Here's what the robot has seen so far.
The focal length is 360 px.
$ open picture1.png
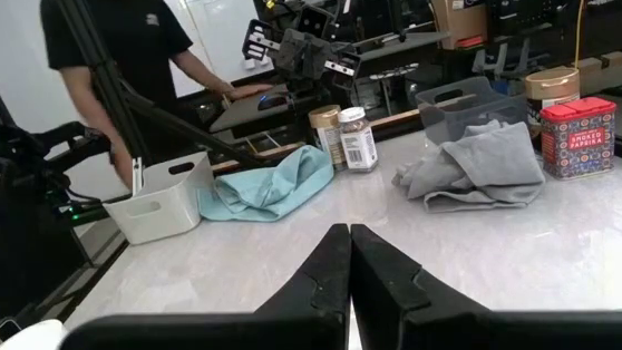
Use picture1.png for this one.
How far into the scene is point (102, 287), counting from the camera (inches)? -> 19.8 inches
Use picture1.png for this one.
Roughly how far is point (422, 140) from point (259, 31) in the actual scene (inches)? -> 14.0 inches
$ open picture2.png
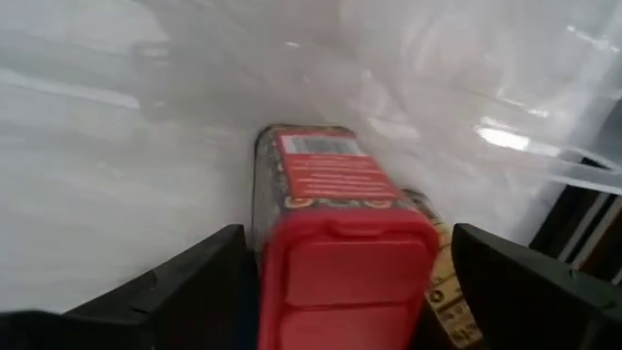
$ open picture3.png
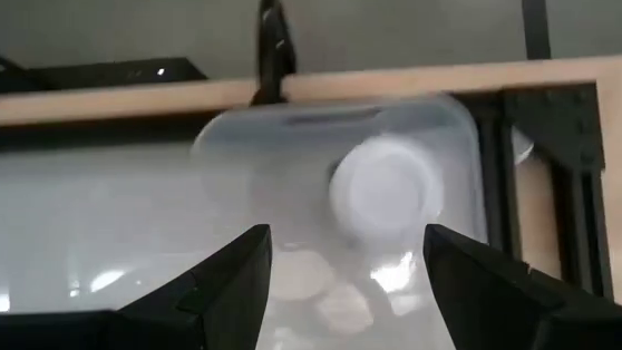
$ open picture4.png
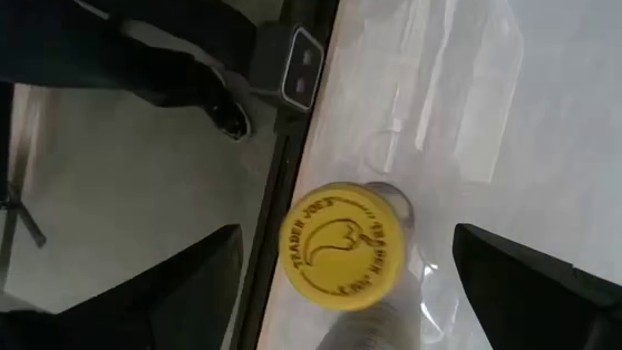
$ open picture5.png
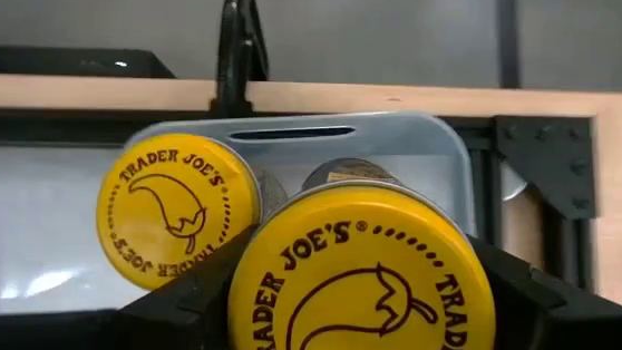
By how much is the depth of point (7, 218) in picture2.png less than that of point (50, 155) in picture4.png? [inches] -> 39.0 inches
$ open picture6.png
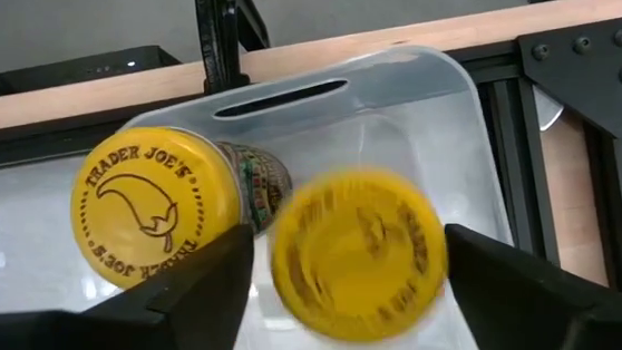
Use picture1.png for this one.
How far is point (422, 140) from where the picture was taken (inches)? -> 27.2 inches
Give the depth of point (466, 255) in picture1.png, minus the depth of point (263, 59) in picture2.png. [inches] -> 8.5 inches
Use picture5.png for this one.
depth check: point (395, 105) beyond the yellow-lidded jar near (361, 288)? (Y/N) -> Y
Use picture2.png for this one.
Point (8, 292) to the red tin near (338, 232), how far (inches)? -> 6.6 inches
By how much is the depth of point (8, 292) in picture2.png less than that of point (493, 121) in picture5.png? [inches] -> 1.8 inches
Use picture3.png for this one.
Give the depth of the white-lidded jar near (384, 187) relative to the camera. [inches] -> 10.0 inches
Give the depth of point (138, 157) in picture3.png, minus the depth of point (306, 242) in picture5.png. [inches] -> 7.9 inches
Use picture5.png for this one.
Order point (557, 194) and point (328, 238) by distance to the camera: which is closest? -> Point (328, 238)
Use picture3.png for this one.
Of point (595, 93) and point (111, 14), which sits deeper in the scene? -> Point (111, 14)
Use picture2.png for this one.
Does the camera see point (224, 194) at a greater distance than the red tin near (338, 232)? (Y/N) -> Y
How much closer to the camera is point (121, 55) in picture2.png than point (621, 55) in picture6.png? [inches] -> 1.7 inches
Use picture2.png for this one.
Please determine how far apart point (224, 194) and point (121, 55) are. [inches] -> 2.7 inches
